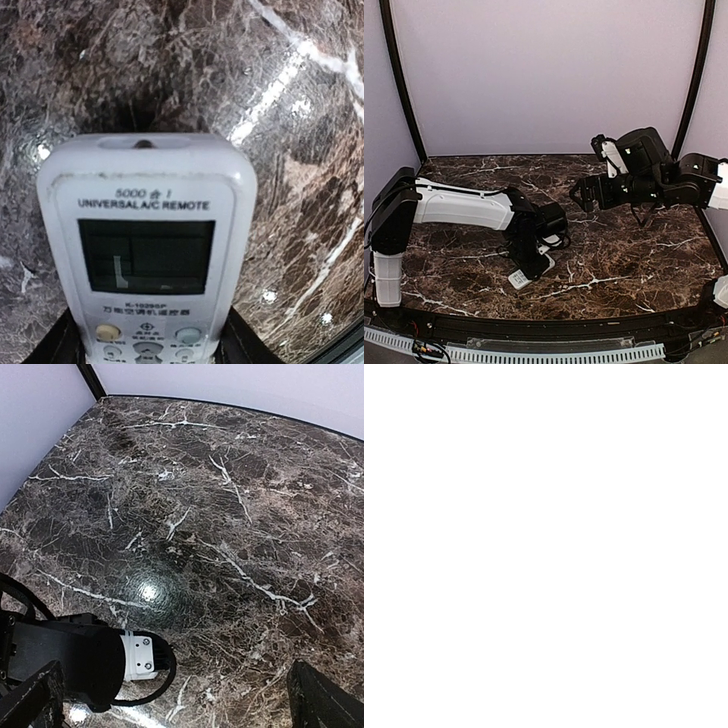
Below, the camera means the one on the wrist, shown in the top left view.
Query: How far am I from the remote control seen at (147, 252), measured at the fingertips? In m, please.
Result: 0.046m
